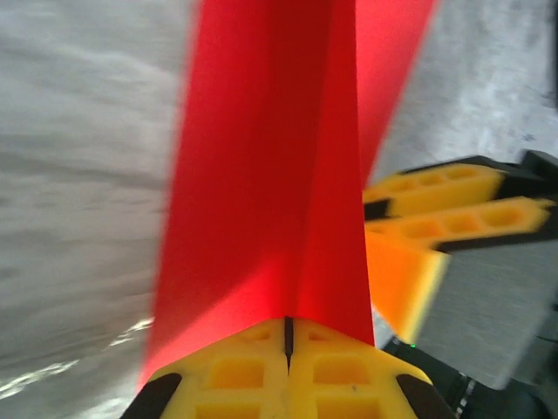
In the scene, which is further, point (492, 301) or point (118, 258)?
point (492, 301)

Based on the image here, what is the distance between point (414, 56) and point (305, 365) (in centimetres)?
12.4

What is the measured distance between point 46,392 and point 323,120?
86 mm

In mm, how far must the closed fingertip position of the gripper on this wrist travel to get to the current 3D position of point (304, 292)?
18

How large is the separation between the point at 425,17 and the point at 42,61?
5.19 inches

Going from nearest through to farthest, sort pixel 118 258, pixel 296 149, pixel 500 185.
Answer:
pixel 118 258 → pixel 296 149 → pixel 500 185

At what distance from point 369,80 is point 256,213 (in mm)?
63

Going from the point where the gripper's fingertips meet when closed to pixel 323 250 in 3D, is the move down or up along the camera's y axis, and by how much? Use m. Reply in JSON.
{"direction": "up", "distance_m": 0.024}

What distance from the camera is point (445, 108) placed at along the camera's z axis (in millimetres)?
191

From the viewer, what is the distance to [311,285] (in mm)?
104

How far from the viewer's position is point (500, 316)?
0.099 m

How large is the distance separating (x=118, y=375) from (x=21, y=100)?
0.211 feet

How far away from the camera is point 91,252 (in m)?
0.063

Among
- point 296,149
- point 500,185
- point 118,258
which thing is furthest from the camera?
point 500,185

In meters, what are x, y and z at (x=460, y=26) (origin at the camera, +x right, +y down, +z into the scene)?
(0.084, -0.087, 0.160)

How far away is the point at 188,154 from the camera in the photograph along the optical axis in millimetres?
71

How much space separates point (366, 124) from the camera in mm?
127

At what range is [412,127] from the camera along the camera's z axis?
0.164m

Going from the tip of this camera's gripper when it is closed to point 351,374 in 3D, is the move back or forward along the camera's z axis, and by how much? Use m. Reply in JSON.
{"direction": "back", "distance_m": 0.022}

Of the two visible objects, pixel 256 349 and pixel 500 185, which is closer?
pixel 256 349

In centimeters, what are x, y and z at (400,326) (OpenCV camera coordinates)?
(3.7, 3.7, 10.8)

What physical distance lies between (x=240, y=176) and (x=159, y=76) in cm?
3.0

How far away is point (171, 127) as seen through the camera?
0.216 feet

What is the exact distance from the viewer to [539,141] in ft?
1.640

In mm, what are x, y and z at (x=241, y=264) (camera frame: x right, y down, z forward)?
(-12, 15, 96)

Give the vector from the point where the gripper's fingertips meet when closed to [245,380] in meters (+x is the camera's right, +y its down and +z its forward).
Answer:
(-0.009, 0.001, -0.021)

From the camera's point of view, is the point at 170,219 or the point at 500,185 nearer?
the point at 170,219
